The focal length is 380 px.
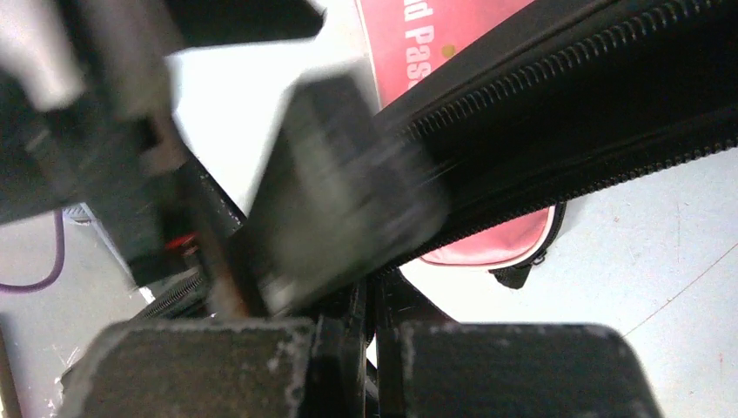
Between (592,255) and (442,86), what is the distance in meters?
0.20

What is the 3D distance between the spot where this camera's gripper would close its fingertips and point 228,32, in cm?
10.7

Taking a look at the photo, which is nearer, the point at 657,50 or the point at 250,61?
the point at 657,50

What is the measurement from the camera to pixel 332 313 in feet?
0.27

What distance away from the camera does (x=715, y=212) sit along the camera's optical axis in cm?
21.5

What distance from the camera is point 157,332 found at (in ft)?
0.11

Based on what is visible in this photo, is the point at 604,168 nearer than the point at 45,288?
Yes

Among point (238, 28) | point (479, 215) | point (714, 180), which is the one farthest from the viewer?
point (714, 180)

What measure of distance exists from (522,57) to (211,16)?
4.72 inches

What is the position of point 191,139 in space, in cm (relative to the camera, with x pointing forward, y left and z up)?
(33.5, 16.3, 6.3)

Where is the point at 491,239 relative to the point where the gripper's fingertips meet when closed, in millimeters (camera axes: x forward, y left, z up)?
(74, -72, 0)

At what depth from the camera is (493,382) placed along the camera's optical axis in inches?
1.22

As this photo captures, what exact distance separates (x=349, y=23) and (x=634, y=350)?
29.6 centimetres

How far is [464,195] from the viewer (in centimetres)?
9.4

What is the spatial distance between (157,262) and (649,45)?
12.8 cm

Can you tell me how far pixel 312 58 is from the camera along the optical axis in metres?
0.29

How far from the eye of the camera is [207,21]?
143 mm

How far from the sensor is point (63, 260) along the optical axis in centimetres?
38.9

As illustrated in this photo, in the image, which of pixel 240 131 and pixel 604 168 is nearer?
pixel 604 168

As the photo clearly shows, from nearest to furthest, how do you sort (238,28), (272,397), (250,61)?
(272,397)
(238,28)
(250,61)

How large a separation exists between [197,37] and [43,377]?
0.46 meters

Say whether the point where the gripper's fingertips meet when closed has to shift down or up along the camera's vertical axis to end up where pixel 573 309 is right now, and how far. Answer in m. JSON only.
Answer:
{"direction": "down", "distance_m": 0.047}

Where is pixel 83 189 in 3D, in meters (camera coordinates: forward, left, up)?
(0.076, 0.059, 0.004)

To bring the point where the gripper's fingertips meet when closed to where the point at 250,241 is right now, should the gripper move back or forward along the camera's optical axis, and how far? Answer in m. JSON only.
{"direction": "back", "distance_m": 0.068}

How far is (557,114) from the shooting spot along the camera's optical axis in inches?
3.32

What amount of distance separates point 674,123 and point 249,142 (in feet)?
0.96

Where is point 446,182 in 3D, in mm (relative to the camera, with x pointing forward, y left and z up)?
(97, -19, 7)
